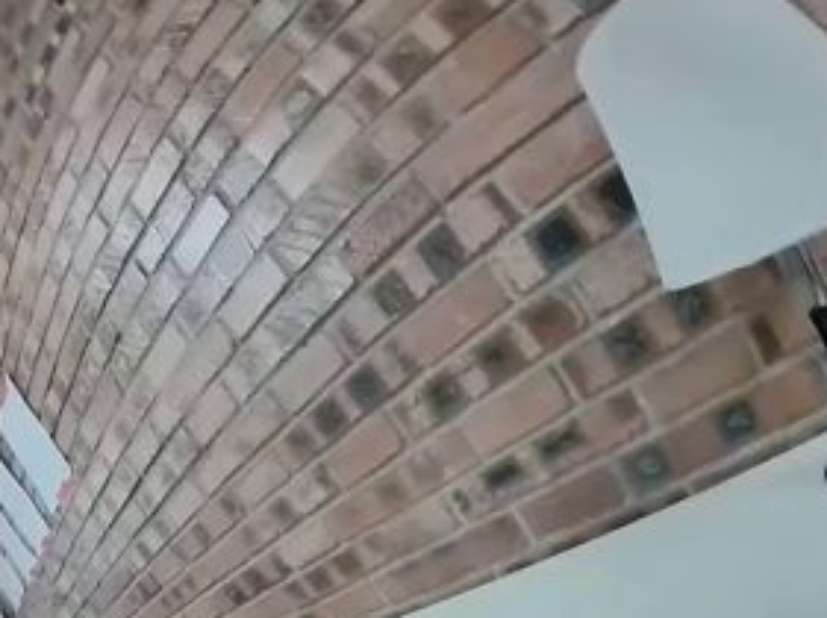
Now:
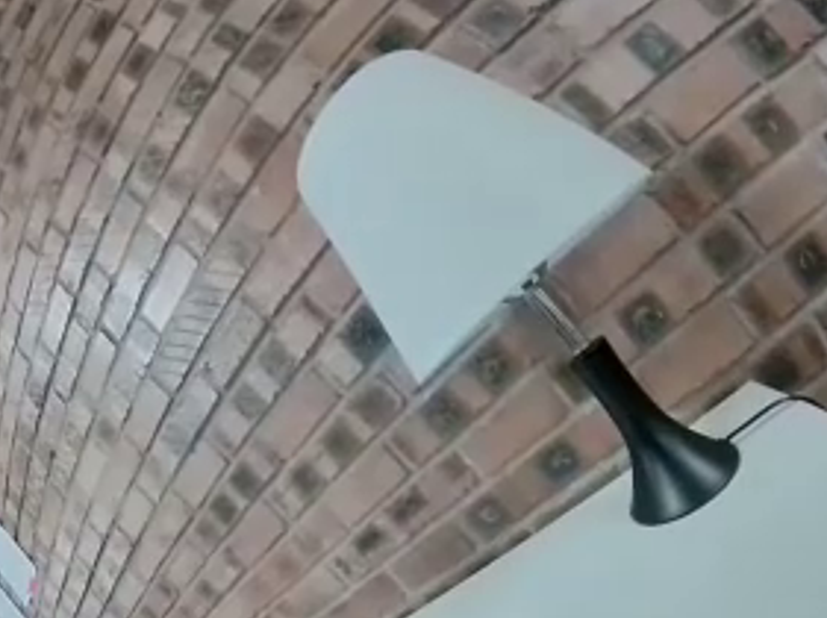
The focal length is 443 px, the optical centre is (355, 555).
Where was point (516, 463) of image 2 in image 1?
[692, 414]
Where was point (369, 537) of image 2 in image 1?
[504, 470]
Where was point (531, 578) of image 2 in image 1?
[710, 536]
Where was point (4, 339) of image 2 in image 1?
[81, 203]
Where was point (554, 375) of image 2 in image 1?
[751, 328]
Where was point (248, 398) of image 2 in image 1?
[393, 290]
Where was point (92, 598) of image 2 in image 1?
[134, 509]
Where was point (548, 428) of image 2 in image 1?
[734, 383]
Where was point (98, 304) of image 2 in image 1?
[215, 163]
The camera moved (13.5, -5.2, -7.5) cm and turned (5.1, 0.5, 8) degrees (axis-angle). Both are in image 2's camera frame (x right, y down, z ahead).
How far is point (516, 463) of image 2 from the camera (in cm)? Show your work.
Match in image 1: (692, 414)
Lens distortion: too large to triangulate
Depth: about 45.9 cm
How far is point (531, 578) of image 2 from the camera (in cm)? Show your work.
Match in image 1: (710, 536)
Lens distortion: too large to triangulate
Depth: about 40.8 cm
